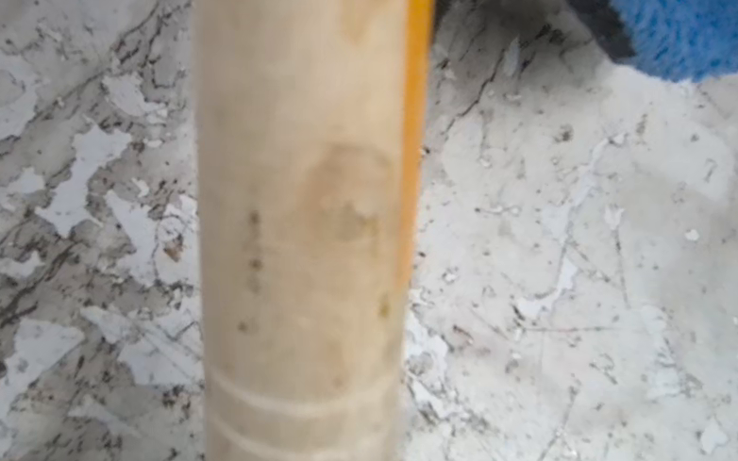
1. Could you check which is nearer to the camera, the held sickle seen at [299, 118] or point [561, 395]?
held sickle seen at [299, 118]
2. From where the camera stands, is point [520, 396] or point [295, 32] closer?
point [295, 32]
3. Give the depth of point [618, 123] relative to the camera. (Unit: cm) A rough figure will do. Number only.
18
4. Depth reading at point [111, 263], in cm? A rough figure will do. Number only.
13
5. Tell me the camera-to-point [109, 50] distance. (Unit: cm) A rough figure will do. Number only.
15
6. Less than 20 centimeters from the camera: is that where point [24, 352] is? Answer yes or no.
yes
